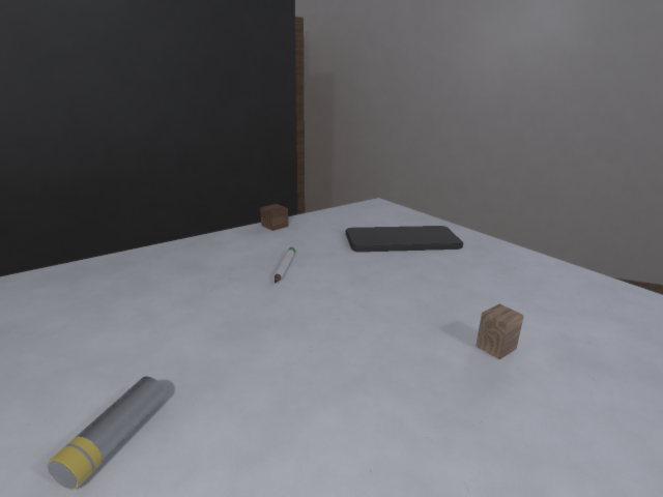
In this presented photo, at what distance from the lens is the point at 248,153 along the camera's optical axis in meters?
0.897

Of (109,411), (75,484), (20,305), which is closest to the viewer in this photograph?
(75,484)

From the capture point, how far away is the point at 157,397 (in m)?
0.277

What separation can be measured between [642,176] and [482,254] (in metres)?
2.248

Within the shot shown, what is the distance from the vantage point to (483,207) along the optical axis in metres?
2.547

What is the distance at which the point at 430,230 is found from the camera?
58.9cm

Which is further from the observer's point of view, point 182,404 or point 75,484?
point 182,404

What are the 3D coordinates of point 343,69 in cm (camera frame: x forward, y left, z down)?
(252.4, -7.1, -106.0)

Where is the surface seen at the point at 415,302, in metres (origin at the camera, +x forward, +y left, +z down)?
(0.421, -0.084, 0.054)

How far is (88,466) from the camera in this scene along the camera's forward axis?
0.229 m

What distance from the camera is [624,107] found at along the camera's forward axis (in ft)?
7.028

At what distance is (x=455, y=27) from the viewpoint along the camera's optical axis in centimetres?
225.7

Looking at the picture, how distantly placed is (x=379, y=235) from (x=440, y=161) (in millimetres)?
2109

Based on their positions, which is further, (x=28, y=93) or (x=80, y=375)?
(x=28, y=93)

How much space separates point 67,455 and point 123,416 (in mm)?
34

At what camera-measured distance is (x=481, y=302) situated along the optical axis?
42.3cm

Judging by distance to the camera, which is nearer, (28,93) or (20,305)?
(20,305)

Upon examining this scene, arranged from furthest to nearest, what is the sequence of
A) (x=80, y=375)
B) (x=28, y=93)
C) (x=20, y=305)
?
(x=28, y=93) → (x=20, y=305) → (x=80, y=375)

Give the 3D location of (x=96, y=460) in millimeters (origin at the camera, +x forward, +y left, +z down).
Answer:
(234, 129, 116)

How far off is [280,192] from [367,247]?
48.9 centimetres

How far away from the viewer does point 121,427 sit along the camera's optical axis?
0.250m

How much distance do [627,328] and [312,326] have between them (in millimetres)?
285

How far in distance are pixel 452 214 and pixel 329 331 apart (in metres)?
2.389
